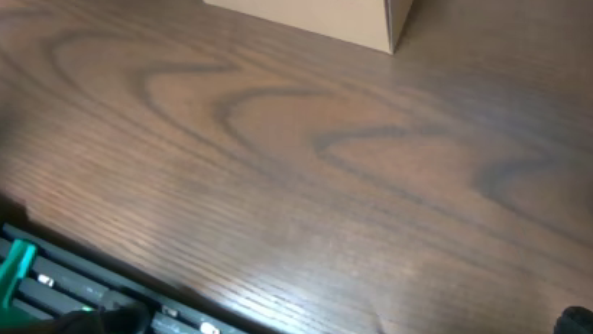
1. Straight-line distance, pixel <318, 123> to pixel <427, 174>?
1) 0.049 metres 2) 0.011 metres 3) 0.102 metres 4) 0.023 metres
3)
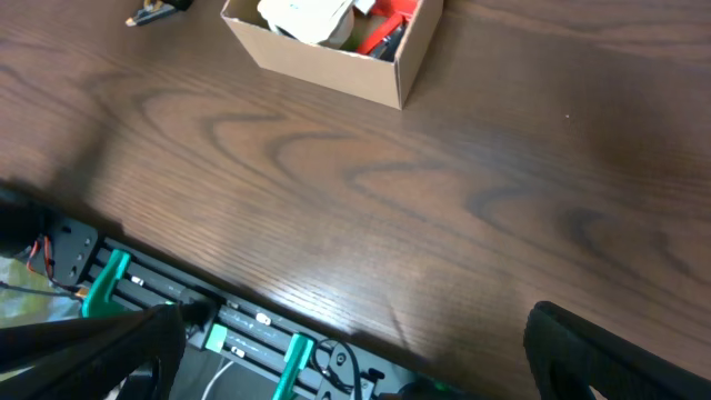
2. Straight-line distance, pixel <229, 371> to pixel <452, 60>?
1) 0.289 metres 2) 0.420 metres 3) 0.611 metres
2)
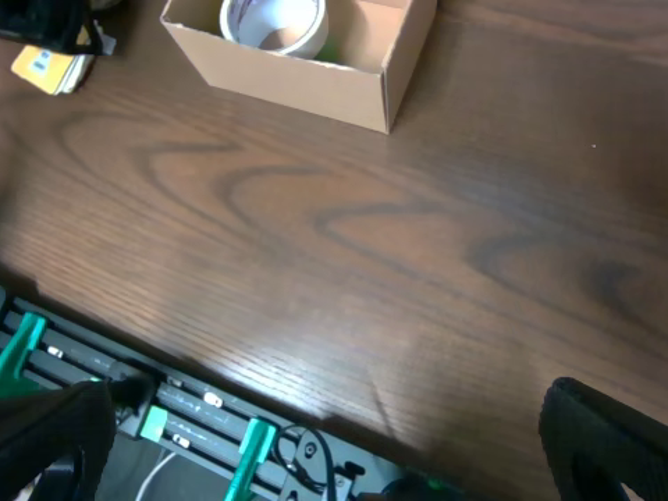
3. Straight-line distance, pixel <138, 84> to pixel <606, 78>?
1) 0.447 metres 2) 0.665 metres 3) 0.300 metres
1)
